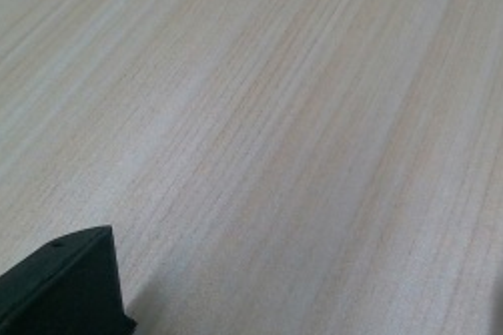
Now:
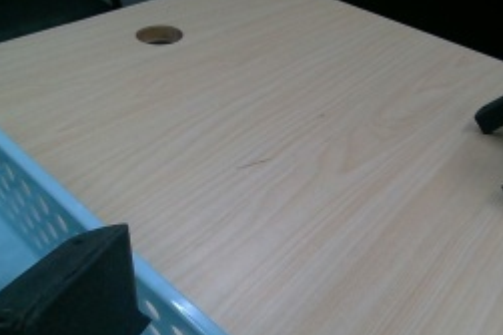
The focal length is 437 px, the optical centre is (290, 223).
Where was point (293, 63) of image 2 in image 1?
out of view
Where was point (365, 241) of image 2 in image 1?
[127, 48]
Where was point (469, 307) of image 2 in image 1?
[346, 133]
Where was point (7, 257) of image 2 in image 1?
out of view
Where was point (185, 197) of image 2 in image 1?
out of view
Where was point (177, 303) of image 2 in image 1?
moved
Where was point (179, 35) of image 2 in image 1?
out of view
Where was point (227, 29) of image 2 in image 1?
out of view
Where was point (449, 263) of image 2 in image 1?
[304, 52]
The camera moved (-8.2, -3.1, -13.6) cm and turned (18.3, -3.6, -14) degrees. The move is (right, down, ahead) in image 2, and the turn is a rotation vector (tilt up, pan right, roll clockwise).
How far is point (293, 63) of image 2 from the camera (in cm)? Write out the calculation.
Same point in image 1: out of view, so can't triangulate
Depth by eye: about 45.1 cm
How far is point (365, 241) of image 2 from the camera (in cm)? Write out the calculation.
Same point in image 1: (127, 48)
Lens distortion: small
With the camera's turn undone = (127, 48) rotated by (-18.3, 3.6, 14) degrees = (195, 170)
Shift in x = 195 - 365 = -170 px
Pixels from centre = 195 - 290 = -95 px
Depth = (focal length * move right - pixels from centre * move ahead) / shift = (437 * (-8.2) - (-95) * (-13.6)) / (-170) = (-3583.4 - 1292) / (-170) = -4875.4 / (-170) = 28.7 cm
